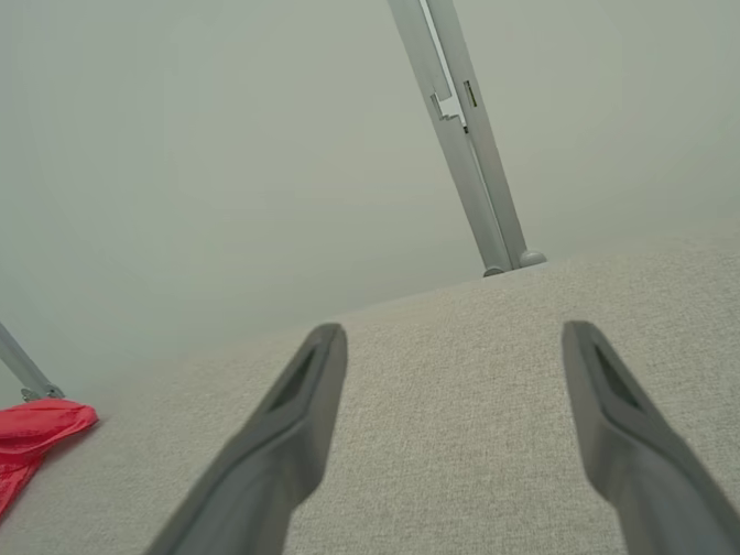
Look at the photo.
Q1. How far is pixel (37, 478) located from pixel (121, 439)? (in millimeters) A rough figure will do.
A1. About 87 millimetres

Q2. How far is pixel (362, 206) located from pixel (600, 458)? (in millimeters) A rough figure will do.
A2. About 756 millimetres

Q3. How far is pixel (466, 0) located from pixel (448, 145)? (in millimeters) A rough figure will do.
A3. About 180 millimetres

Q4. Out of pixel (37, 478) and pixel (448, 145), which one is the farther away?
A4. Pixel (448, 145)

